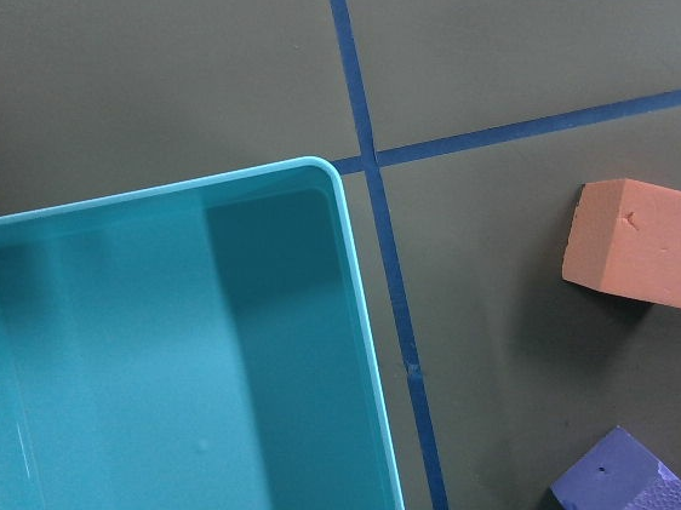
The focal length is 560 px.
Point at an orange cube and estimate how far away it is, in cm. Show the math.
Pixel: (645, 242)
Opposite edges: (637, 298), (661, 186)
Size in the image = √((661 − 637)² + (298 − 186)²) = 115 px
Actual size ≈ 6.0 cm
Depth = focal length × actual size ÷ size in the image = 560 × 6.0 ÷ 115 = 29.2 cm
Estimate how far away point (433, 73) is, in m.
0.353
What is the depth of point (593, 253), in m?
0.316
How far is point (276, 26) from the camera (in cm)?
35.4
